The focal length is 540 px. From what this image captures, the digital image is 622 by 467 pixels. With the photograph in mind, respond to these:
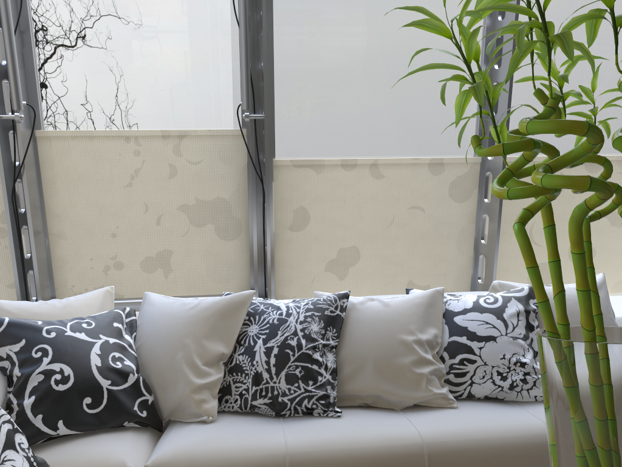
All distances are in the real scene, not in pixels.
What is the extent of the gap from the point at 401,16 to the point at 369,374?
95.4 inches

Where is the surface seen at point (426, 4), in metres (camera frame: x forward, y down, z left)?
(3.50, -1.48, -0.75)

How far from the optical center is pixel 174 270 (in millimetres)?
3651

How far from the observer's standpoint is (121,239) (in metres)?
3.56

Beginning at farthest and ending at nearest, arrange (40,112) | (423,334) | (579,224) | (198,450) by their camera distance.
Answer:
(40,112) > (423,334) > (198,450) > (579,224)

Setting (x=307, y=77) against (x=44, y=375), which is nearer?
(x=44, y=375)

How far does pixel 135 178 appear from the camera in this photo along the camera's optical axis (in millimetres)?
3472

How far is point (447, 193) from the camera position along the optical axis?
375 centimetres

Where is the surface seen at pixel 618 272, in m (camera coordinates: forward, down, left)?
(4.07, 0.30, -2.32)

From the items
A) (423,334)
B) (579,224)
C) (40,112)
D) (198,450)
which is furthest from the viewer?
(40,112)

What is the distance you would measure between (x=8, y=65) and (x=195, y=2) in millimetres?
1142

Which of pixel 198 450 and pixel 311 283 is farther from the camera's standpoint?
pixel 311 283

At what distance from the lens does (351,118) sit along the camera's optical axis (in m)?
3.61

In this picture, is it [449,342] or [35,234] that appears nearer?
[449,342]

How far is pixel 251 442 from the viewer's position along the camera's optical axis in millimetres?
1789

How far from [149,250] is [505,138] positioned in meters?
2.99

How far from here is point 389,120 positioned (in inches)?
144

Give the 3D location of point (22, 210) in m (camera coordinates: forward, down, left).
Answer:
(3.42, -0.15, 1.83)

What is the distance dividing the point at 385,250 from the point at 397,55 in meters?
1.31

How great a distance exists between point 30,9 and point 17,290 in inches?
66.8

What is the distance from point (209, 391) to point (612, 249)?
3324 millimetres

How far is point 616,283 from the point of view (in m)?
4.08

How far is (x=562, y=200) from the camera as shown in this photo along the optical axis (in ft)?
12.7
